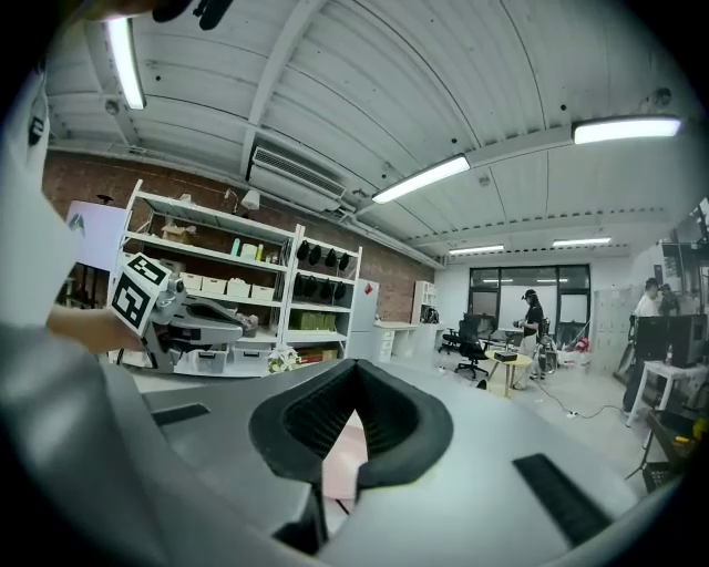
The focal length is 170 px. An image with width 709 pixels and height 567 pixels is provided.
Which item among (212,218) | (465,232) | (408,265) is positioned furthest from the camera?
(408,265)

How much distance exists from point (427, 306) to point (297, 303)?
13.020 ft

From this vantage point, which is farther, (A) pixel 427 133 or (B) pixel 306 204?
(B) pixel 306 204

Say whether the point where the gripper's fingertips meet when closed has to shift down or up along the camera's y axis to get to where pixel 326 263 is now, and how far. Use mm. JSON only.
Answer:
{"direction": "up", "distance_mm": 252}

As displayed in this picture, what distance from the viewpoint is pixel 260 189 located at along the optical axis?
222.1 cm

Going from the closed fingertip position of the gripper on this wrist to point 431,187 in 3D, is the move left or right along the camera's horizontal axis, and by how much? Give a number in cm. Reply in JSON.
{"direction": "right", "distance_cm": 115.0}

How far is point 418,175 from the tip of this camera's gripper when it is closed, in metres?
1.948

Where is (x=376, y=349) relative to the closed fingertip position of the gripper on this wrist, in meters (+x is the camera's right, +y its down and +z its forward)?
(0.420, 1.359, 3.036)

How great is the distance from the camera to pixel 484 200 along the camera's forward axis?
216.4 centimetres

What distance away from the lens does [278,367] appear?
0.578 m

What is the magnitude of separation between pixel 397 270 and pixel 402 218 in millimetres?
1460

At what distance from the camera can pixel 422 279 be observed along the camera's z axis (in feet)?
16.919

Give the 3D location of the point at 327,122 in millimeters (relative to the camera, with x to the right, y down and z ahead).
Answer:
(-290, -1629, 1388)

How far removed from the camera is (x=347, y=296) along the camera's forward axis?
2654mm

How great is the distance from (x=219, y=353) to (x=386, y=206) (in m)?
3.311

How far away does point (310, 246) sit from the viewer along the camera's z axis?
226.4 centimetres

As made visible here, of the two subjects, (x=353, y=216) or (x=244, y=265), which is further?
(x=353, y=216)

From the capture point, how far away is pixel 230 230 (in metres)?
2.062

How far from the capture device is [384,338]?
3149 mm

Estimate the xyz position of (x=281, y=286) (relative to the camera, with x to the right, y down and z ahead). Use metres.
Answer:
(-1.030, 0.125, 2.268)

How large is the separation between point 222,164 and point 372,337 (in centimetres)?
398.4

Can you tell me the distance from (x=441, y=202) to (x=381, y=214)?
1.212 meters

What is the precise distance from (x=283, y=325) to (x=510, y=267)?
5776 mm

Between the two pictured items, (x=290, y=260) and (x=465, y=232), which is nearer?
(x=290, y=260)

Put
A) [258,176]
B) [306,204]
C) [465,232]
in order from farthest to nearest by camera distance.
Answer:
[465,232] > [306,204] > [258,176]

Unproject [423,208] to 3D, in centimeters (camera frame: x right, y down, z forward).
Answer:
(125.2, -125.4, 282.9)

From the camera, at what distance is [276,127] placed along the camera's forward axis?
4.720 ft
